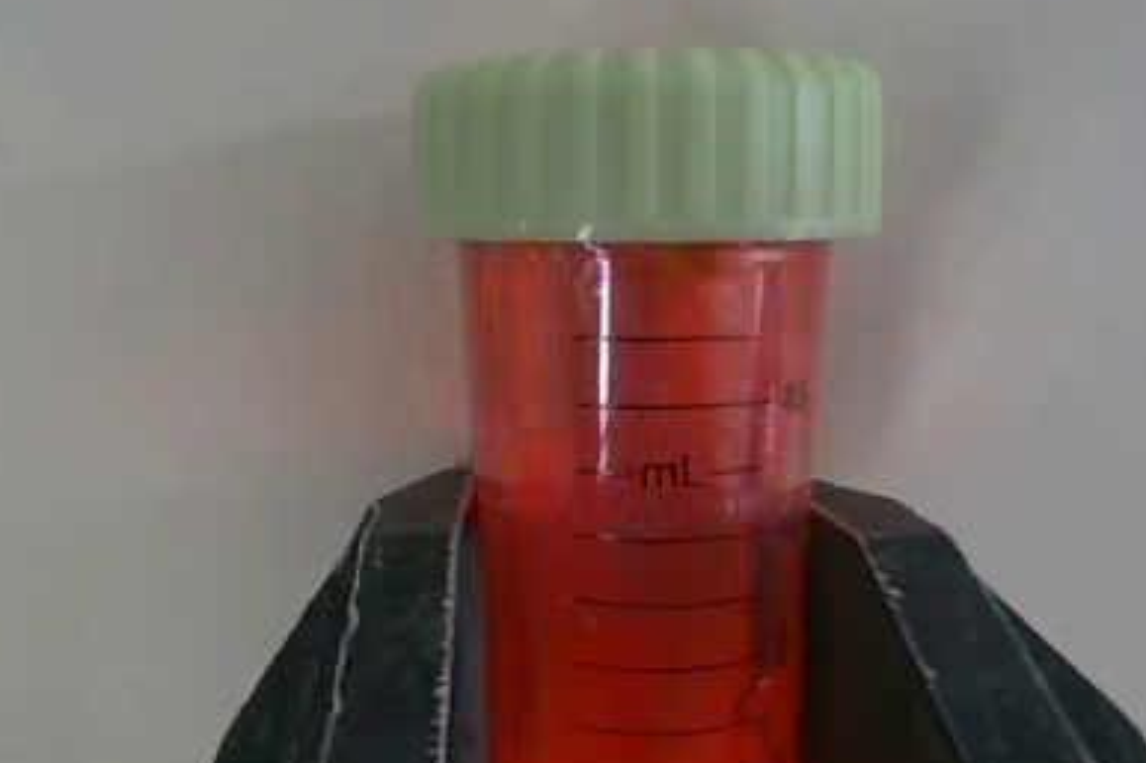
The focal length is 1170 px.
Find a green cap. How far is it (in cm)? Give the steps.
Position in the image: (619, 143)
Edges: (420, 143), (880, 143)
Span in pixels = 880 - 420 = 460 px
Actual span ≈ 3.3 cm
Depth = focal length × actual span / span in pixels = 1170 × 3.3 / 460 = 8.4 cm
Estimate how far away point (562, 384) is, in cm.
8.3
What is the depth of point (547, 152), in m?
0.08
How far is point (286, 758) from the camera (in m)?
0.06
